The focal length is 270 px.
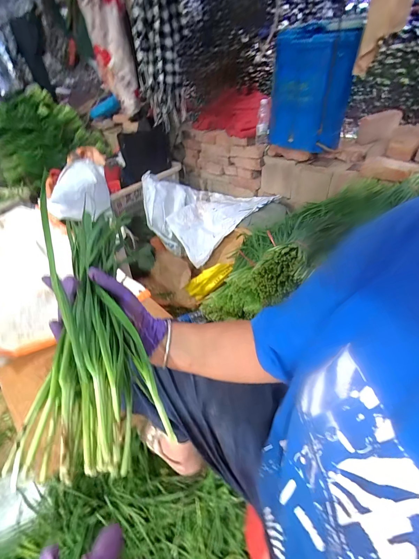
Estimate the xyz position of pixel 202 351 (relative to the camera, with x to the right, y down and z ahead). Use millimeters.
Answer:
(-10, 97, 357)

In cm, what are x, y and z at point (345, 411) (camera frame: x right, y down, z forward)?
(10.9, 10.6, 21.4)

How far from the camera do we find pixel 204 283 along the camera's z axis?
1.127m

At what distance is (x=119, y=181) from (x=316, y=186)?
42.26 inches

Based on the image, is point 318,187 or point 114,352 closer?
point 114,352

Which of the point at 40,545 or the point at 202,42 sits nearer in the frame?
the point at 40,545

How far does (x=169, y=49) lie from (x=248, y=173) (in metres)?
0.760

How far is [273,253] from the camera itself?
25.95 inches

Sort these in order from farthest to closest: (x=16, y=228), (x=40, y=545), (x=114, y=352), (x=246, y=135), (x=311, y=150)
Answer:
(x=246, y=135) → (x=311, y=150) → (x=16, y=228) → (x=40, y=545) → (x=114, y=352)

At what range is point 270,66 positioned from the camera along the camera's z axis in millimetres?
1680

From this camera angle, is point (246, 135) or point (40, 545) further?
point (246, 135)

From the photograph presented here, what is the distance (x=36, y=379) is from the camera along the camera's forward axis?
721 millimetres

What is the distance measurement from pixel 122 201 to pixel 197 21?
1103 mm

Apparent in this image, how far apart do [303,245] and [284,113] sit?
99.5cm

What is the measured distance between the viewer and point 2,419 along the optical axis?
3.009 ft

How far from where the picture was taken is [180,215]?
144.3 cm

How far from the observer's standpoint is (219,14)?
1.457 metres

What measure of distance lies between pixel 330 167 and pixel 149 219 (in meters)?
0.978

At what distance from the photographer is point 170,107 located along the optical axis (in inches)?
58.28

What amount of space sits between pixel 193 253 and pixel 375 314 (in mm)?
1185

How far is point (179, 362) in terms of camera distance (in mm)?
351

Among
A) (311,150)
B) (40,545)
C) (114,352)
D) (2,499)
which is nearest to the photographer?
(114,352)

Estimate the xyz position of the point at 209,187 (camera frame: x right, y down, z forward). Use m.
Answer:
(-0.001, -0.677, 1.960)
